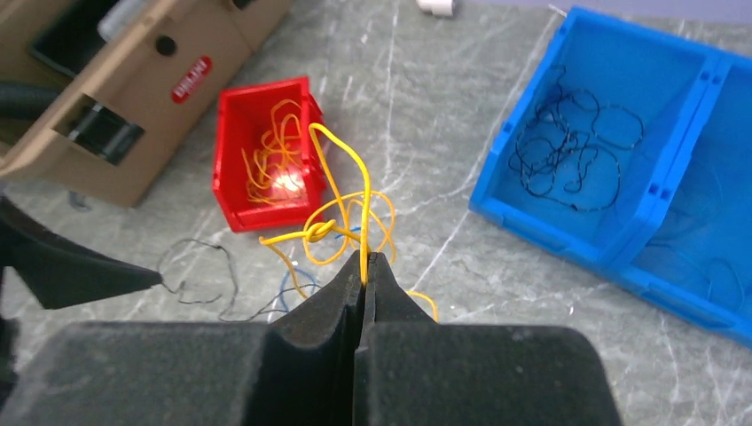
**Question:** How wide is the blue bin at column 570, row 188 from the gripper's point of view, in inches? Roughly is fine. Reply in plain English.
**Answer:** The blue bin at column 570, row 188: about 6 in.

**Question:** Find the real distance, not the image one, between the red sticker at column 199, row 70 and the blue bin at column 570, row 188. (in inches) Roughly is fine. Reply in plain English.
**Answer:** They're about 20 in apart.

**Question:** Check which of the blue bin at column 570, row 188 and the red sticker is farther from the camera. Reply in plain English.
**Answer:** The red sticker lies farther out.

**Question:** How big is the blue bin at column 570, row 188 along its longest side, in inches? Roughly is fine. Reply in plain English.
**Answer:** It's 10 in long.

